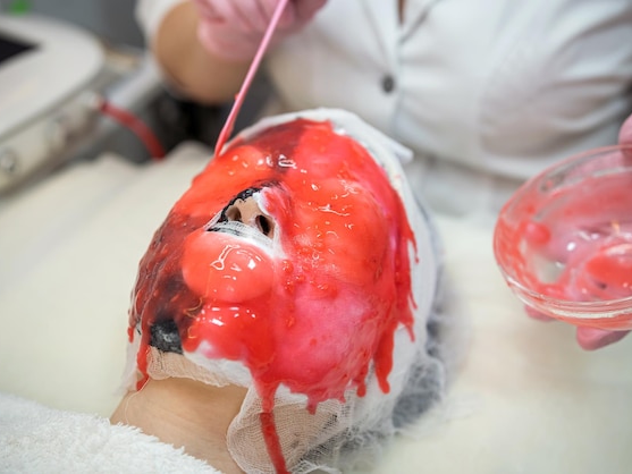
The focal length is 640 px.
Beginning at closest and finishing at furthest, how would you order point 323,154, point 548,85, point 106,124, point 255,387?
point 255,387 → point 323,154 → point 548,85 → point 106,124

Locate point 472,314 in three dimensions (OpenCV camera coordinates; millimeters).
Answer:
(159, 79, 651)

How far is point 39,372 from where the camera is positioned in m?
0.61

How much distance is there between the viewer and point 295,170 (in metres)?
0.52

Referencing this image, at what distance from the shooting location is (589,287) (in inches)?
23.9

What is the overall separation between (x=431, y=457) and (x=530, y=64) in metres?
0.42

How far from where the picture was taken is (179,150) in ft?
3.02

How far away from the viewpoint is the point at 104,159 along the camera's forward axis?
923mm

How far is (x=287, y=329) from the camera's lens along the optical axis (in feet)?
1.43

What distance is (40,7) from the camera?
128cm

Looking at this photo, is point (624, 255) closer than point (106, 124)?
Yes

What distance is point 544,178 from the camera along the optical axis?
0.64 metres

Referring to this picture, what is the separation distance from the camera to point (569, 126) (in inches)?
28.6

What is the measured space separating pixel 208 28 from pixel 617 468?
61 cm

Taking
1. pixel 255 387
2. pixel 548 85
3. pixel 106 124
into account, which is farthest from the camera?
pixel 106 124

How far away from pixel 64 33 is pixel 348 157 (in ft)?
2.18

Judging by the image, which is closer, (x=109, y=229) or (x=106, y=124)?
(x=109, y=229)

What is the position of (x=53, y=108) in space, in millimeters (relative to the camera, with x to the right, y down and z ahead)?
(-363, -178, 889)

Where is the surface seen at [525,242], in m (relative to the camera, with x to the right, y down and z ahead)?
(0.21, 0.01, 0.63)

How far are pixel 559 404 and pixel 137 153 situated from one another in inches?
31.7

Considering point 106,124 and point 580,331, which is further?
point 106,124

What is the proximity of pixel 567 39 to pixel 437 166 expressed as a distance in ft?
0.73

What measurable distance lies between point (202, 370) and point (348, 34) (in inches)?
18.5
